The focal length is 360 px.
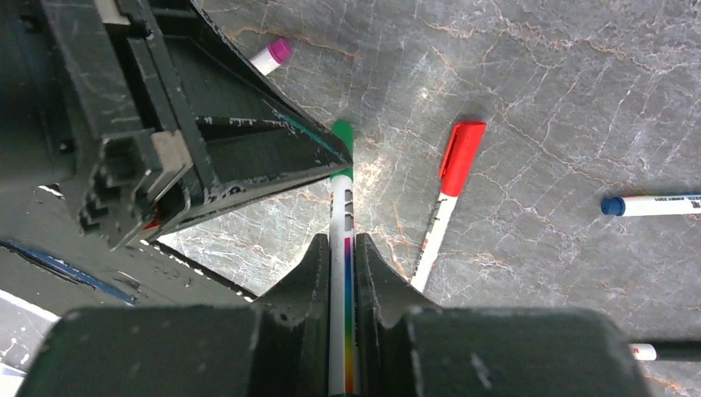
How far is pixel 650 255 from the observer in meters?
0.212

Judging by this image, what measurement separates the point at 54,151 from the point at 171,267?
0.586 ft

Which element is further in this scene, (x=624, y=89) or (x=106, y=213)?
(x=624, y=89)

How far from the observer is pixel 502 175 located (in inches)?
7.79

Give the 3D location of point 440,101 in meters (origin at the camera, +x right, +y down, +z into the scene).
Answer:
(0.047, -0.051, 0.183)

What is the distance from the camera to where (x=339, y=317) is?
0.328 feet

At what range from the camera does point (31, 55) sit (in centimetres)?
8.3

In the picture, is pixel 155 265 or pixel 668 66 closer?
pixel 668 66

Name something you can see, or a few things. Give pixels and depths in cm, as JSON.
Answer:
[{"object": "green marker", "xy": [338, 215], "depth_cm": 14.5}]

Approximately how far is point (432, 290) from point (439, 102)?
126mm

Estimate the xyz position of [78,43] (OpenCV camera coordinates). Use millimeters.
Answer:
(-60, -35, 78)

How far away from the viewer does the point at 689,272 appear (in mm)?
214

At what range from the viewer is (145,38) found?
0.314 ft

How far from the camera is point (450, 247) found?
0.223 meters

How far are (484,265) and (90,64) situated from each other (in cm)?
21.8

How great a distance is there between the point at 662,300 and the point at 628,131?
0.123 meters

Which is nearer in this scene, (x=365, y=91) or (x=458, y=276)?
(x=365, y=91)

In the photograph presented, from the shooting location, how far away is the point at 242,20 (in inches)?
6.87
